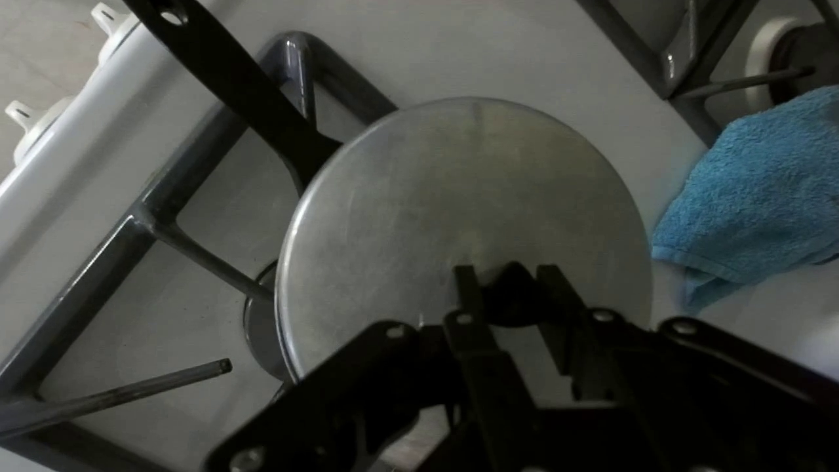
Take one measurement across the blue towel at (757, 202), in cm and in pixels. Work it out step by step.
Real size ~ 12.5 cm
Edge pixels: (727, 125), (785, 271)
Apparent size = sqrt((785 - 727)**2 + (271 - 125)**2) = 157 px
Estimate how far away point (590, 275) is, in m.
0.193
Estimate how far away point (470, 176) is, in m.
0.181
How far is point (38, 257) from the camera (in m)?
0.240
